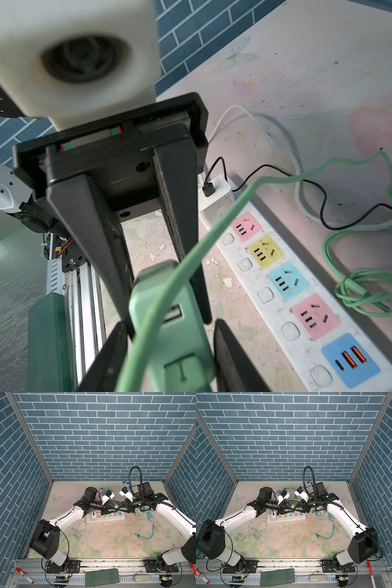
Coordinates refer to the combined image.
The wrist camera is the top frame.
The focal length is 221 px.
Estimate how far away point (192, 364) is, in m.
0.081
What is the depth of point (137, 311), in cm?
8.4
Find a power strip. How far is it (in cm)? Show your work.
Position in the image: (277, 317)
Opposite edges: (275, 338), (329, 291)
Apparent size = sqrt((329 - 275)^2 + (338 - 291)^2) = 72 px
Physical size ≈ 7.9 cm
Distance = focal length * physical size / apparent size = 221 * 7.9 / 72 = 24.2 cm
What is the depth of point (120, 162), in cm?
10.6
